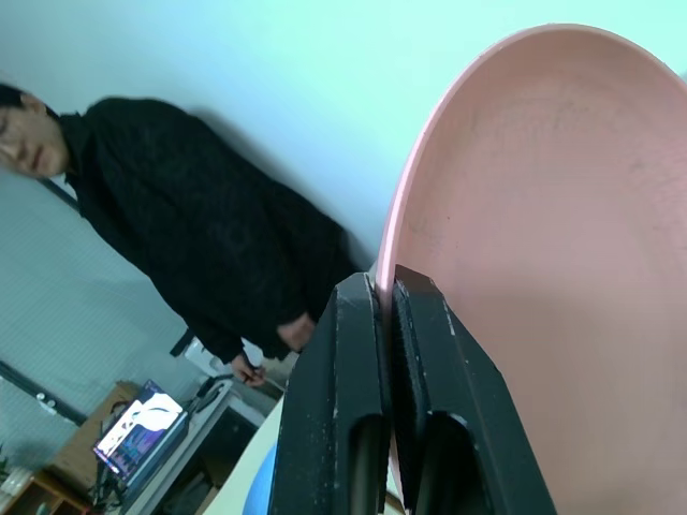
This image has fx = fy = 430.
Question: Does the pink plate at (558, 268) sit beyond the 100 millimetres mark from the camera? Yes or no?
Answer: Yes.

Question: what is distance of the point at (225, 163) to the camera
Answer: About 968 millimetres.

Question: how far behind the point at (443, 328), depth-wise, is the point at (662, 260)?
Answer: About 92 millimetres.

